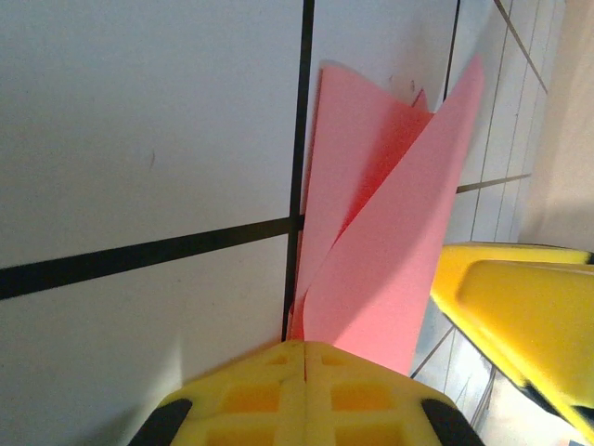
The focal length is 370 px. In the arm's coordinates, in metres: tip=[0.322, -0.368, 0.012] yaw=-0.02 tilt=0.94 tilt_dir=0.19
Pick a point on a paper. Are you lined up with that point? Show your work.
Paper: at (380, 202)
Going straight down, the gripper lands at: (286, 352)
Gap right in the picture: about 0.042 m
Gap up in the picture: about 0.033 m
Picture right, in the arm's axes = (cos(yaw), sin(yaw)) = (cos(-0.02), sin(-0.02)) = (1.000, -0.020)
Picture up, in the arm's axes = (-sin(yaw), cos(yaw)) = (0.020, 1.000)
Move = gap right * picture right + gap up * picture up = 0.042 * (1.000, -0.020) + 0.033 * (0.020, 1.000) = (0.043, 0.032) m
New position = tip + move = (0.322, -0.368) + (0.043, 0.032) = (0.365, -0.336) m
Length of the move = sqrt(0.043^2 + 0.032^2) = 0.054 m
Lined up (within 0.02 m)? 0.054 >= 0.02, so no
